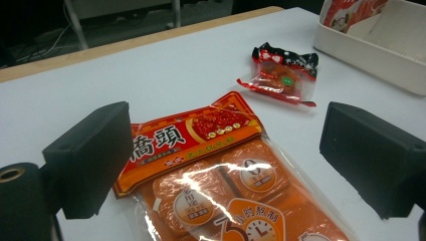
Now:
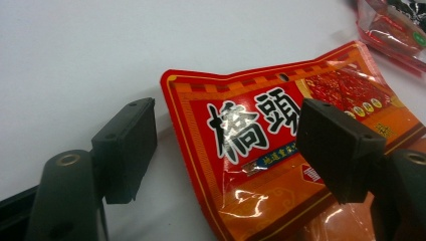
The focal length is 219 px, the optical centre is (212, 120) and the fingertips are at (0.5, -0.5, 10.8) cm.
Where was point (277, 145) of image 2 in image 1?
[158, 152]
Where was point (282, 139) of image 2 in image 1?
[162, 149]
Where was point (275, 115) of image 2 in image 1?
[163, 139]
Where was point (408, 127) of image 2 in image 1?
[248, 135]
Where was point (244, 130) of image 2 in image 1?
[143, 147]
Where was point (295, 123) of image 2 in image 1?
[174, 141]
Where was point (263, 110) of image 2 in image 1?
[157, 137]
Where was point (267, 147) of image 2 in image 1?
[152, 153]
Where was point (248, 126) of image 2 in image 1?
[146, 145]
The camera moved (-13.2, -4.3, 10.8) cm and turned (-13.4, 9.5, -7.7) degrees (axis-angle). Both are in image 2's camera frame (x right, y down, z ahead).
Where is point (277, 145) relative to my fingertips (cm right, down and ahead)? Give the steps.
Match in image 1: (158, 152)
Lens distortion: small
Corrected for the turn = (158, 152) rotated by (13.4, -9.5, 7.7) degrees = (117, 90)
Disparity in x = 117 − 277 = -160 px
Pixels from centre = 117 − 212 = -95 px
Depth = (focal length × move right − pixels from centre × move ahead) / disparity = (219 × (-13.2) − (-95) × 10.8) / (-160) = (-2890.8 − (-1026)) / (-160) = -1864.8 / (-160) = 11.7 cm
Right of the camera = (x − centre x) × depth / focal length = (277 − 212) × 11.7 / 219 = 3.5 cm
Down from the camera = (y − centre y) × depth / focal length = (145 − 120) × 11.7 / 219 = 1.3 cm
From the fingertips = (right, down, depth) − fingertips = (3.5, 1.3, 11.7) − (0.5, -0.5, 10.8) = (3.0, 1.8, 0.9) cm
Between the fingers? no
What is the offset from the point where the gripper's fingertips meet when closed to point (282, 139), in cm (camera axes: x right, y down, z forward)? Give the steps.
Match in image 1: (162, 149)
Lens distortion: small
Corrected for the turn = (162, 149) rotated by (13.4, -9.5, 7.7) degrees = (122, 88)
Disparity in x = 122 − 282 = -160 px
Pixels from centre = 122 − 212 = -90 px
Depth = (focal length × move right − pixels from centre × move ahead) / disparity = (219 × (-13.2) − (-90) × 10.8) / (-160) = (-2890.8 − (-972)) / (-160) = -1918.8 / (-160) = 12.0 cm
Right of the camera = (x − centre x) × depth / focal length = (282 − 212) × 12.0 / 219 = 3.8 cm
Down from the camera = (y − centre y) × depth / focal length = (139 − 120) × 12.0 / 219 = 1.0 cm
From the fingertips = (right, down, depth) − fingertips = (3.8, 1.0, 12.0) − (0.5, -0.5, 10.8) = (3.3, 1.5, 1.2) cm
Between the fingers? maybe
